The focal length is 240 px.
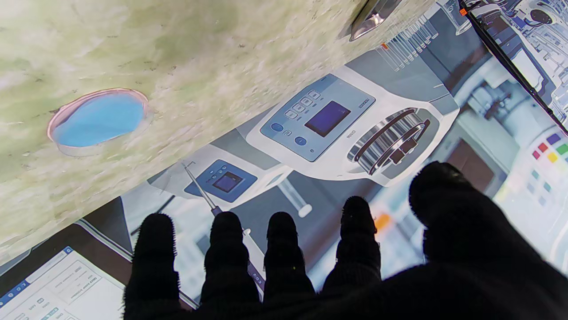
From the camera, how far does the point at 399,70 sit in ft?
2.854

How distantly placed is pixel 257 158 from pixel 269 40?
1.042 ft

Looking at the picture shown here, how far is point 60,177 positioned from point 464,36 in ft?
4.458

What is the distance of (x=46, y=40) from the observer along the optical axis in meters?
0.143

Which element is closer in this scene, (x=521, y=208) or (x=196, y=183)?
(x=196, y=183)

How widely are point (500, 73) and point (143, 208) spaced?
4.602 ft

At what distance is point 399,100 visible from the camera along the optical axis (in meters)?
0.812

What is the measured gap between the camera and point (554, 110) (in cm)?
123.8

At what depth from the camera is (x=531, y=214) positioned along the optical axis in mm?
832

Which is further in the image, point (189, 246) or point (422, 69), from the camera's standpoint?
point (422, 69)

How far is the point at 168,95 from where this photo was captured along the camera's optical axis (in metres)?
0.275

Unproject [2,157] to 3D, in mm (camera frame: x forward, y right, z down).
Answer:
(195, -230, -3)

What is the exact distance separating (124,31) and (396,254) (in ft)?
2.241

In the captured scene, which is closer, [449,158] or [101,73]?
[101,73]

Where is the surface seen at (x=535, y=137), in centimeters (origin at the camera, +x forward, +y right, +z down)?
(97.9, 104.2, -9.8)

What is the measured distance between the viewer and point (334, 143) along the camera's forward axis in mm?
672

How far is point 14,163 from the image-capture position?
209 mm

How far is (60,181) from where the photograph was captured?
282 millimetres

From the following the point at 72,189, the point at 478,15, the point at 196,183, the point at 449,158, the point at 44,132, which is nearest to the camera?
the point at 44,132

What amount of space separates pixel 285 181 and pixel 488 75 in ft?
3.382

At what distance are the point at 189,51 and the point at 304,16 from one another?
16.9 centimetres

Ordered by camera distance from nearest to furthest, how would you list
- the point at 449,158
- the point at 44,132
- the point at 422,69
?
the point at 44,132
the point at 449,158
the point at 422,69

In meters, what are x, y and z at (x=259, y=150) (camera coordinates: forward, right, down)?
(0.602, -0.056, -0.026)
